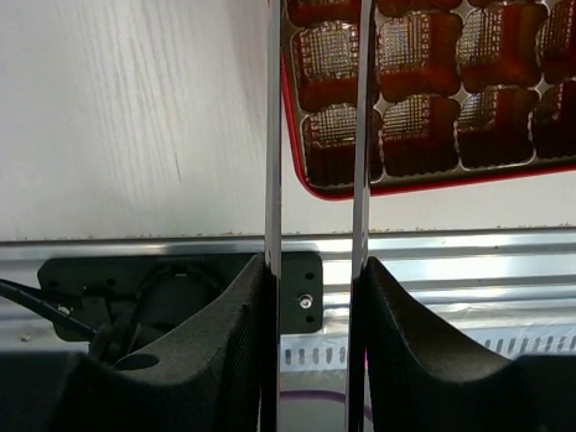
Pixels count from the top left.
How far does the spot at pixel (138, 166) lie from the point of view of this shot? 323 millimetres
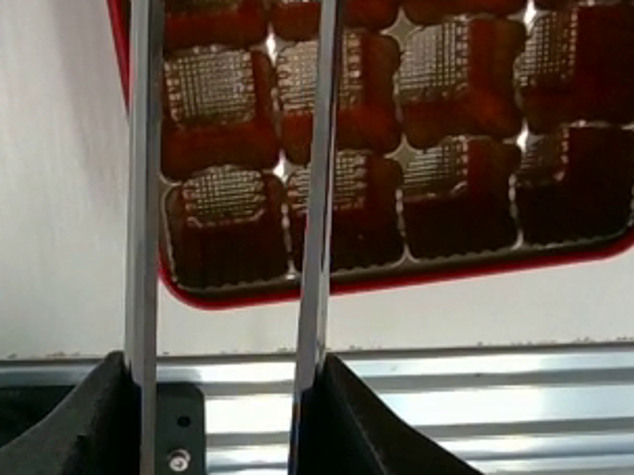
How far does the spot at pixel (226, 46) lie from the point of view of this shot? 302 millimetres
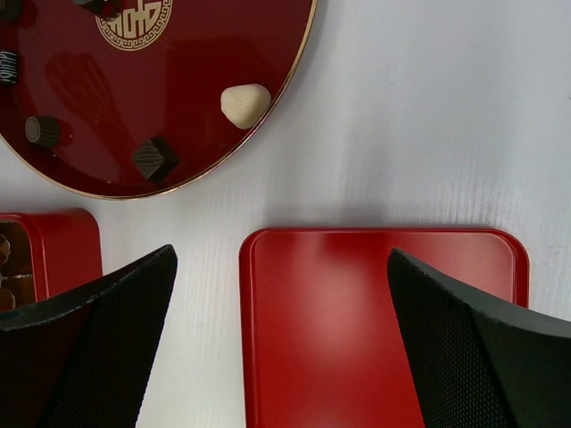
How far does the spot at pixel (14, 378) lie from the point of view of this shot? 62 millimetres
